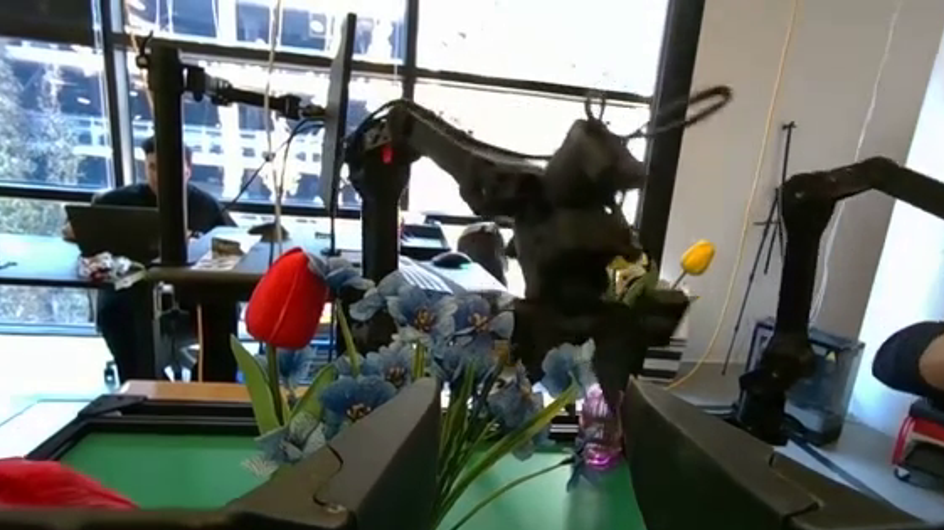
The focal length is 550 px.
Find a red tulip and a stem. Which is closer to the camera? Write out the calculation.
Red tulip: pixel (285, 310), depth ≈ 24.6 cm
Stem: pixel (517, 482), depth ≈ 66.0 cm
Comparison: 24.6 < 66.0
Answer: red tulip
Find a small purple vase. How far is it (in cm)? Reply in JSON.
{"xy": [599, 418], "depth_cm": 75.0}
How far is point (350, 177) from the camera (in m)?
0.735
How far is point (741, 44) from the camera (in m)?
3.093
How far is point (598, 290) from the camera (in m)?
0.421
